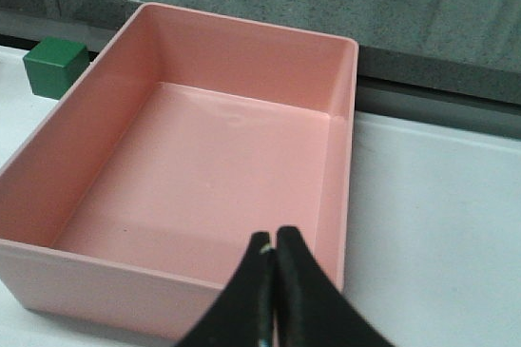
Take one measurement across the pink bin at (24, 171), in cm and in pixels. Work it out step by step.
Physical span ≈ 24.0 cm
Opposite edges: (20, 148), (347, 207)
Apparent span = √((347 - 20)² + (207 - 148)²) = 332 px
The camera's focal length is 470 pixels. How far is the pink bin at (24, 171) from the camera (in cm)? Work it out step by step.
Distance = focal length × physical span / apparent span = 470 × 24.0 / 332 = 34.0 cm
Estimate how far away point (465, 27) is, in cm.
58.1
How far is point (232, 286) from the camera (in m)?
0.09
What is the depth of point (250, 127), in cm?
53.3
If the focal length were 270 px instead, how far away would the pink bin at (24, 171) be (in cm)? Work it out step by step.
Distance = focal length × physical span / apparent span = 270 × 24.0 / 332 = 19.5 cm
